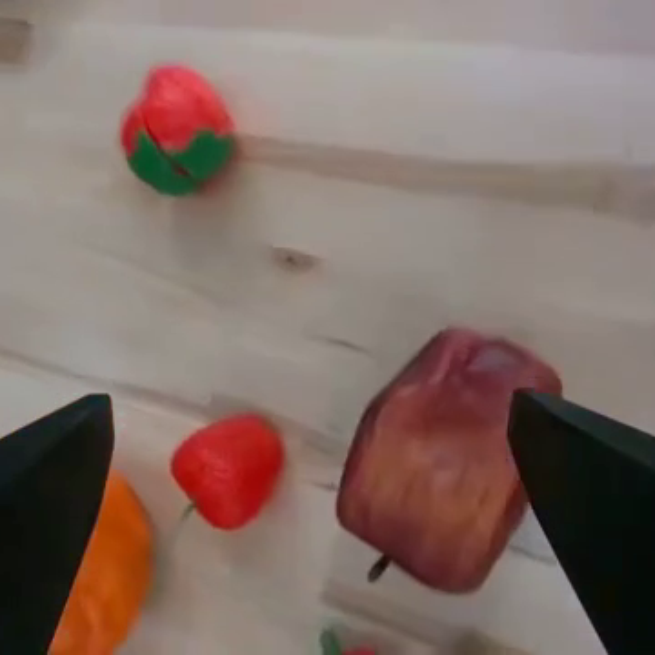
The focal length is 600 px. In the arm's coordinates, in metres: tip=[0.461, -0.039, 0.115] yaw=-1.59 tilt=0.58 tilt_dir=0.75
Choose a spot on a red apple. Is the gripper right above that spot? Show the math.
Red apple: pixel (432, 501)
Going straight down, the gripper lands at: (407, 398)
Error right in the image: about 0.008 m
Error up in the image: about -0.028 m
Image right, in the arm's axes = (cos(yaw), sin(yaw)) = (cos(-1.59), sin(-1.59)) = (-0.019, -1.000)
Image up, in the arm's axes = (-sin(yaw), cos(yaw)) = (1.000, -0.019)
Move = error right * image right + error up * image up = 0.008 * (-0.019, -1.000) + (-0.028) * (1.000, -0.019) = (-0.028, -0.007) m
Target = tip + move = (0.461, -0.039) + (-0.028, -0.007) = (0.433, -0.046) m
Length of the move = sqrt((-0.028)^2 + (-0.007)^2) = 0.029 m
Lined up (within 0.02 m)? 0.029 >= 0.02, so no
